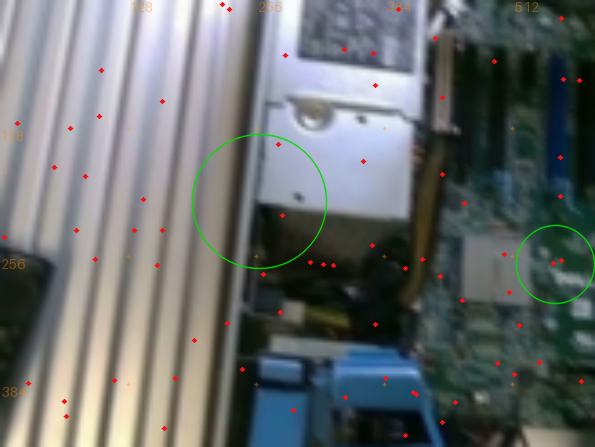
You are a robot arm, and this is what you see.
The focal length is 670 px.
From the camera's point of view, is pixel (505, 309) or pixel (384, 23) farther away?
pixel (505, 309)
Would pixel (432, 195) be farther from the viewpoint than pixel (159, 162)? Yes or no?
no
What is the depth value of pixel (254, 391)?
264 mm
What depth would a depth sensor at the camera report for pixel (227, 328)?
251 mm
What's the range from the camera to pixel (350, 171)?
274 mm
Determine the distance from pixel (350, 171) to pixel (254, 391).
95 mm
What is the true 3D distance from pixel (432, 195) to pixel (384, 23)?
97 mm
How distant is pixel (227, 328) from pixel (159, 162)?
218 mm
